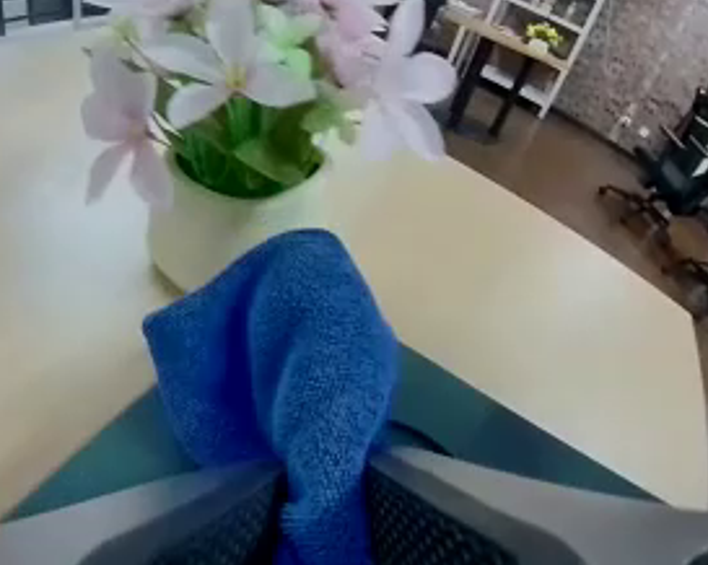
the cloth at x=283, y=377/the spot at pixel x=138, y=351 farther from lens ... the spot at pixel x=138, y=351
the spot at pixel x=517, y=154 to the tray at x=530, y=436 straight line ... 305 centimeters
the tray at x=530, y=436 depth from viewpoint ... 16 centimeters
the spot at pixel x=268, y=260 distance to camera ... 12 centimeters
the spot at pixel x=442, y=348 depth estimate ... 27 centimeters
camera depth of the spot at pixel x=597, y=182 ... 296 centimeters
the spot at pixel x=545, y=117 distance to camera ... 382 centimeters
